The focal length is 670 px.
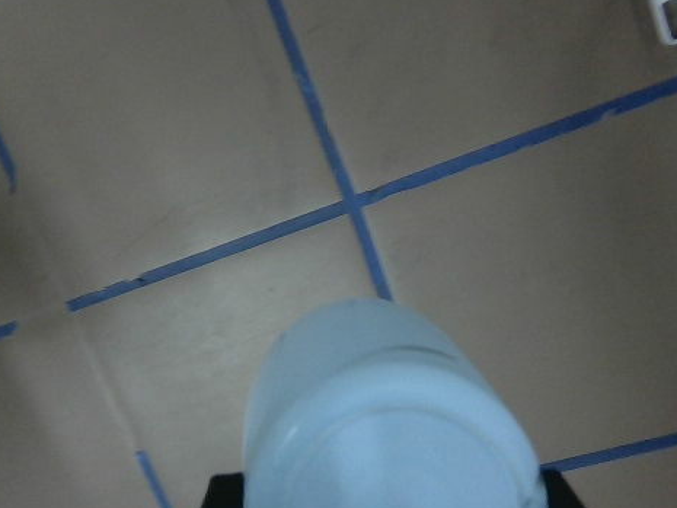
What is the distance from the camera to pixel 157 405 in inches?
22.03

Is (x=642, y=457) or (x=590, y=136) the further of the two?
(x=642, y=457)

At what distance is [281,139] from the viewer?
0.481m

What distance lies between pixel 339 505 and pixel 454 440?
25 mm

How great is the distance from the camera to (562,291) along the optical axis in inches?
18.60

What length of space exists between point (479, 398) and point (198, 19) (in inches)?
16.05

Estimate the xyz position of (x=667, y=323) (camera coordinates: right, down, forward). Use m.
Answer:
(0.228, 0.048, 0.465)

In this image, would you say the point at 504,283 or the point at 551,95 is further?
the point at 504,283

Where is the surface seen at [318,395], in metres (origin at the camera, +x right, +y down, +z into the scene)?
(-0.004, 0.027, 0.130)

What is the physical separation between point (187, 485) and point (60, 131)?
309 mm

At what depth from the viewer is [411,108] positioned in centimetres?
45.9

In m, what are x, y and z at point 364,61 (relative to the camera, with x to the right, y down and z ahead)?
(0.018, -0.130, 0.456)

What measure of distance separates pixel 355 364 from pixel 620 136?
14.45 inches

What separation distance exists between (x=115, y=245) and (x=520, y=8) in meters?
0.341

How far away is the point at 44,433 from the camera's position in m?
0.589

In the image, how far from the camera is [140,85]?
0.489 meters

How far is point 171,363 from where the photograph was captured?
54.6cm

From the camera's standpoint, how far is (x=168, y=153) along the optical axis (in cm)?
49.9

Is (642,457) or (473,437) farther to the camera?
(642,457)

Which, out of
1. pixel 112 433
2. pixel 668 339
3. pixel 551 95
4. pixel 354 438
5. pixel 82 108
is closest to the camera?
pixel 354 438

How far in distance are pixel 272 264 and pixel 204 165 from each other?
89mm

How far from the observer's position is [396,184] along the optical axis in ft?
1.555

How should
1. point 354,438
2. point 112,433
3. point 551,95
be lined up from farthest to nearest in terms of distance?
point 112,433 > point 551,95 > point 354,438
